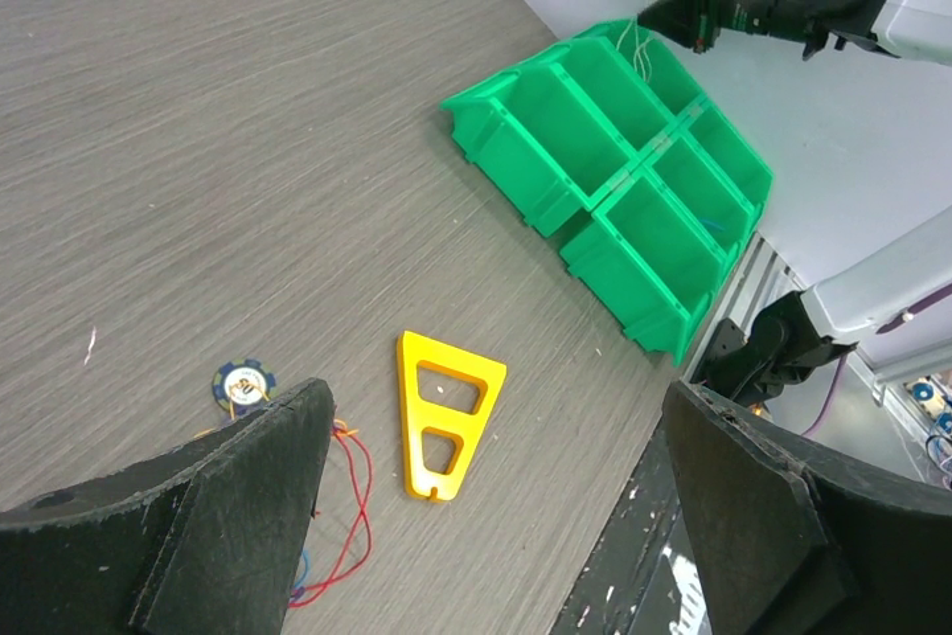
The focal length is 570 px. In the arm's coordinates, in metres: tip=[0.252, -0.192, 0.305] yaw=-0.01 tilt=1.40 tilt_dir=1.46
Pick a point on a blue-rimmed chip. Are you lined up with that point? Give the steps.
Blue-rimmed chip: at (242, 380)
Spot straight below the gripper: (289, 535)
Offset right in the image ≈ -0.049 m
Offset up in the image ≈ 0.099 m
Image right, in the arm's axes = (cos(yaw), sin(yaw)) = (cos(-0.01), sin(-0.01)) = (1.000, -0.010)
Image up, in the arm's axes = (-sin(yaw), cos(yaw)) = (0.010, 1.000)
Move = offset right × image right + offset up × image up = -0.049 × (1.000, -0.010) + 0.099 × (0.010, 1.000) = (-0.048, 0.099) m
New position = tip + move = (0.252, -0.192) + (-0.048, 0.099) = (0.204, -0.093) m
Length of the move = √((-0.048)² + 0.099²) = 0.110 m
Lined up (within 0.02 m)? 0.110 ≥ 0.02, so no
